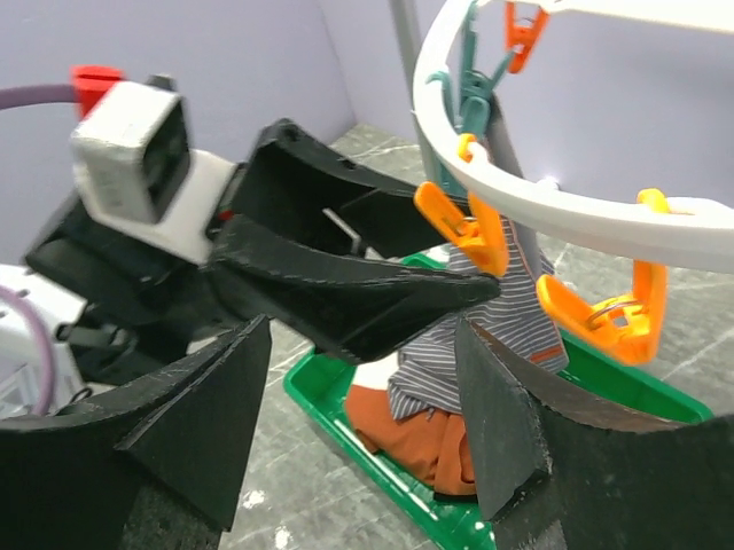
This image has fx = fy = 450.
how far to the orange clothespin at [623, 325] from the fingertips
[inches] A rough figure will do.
about 3 in

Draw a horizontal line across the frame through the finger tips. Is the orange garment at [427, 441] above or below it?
below

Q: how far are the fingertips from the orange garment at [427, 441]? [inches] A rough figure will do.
about 14 in

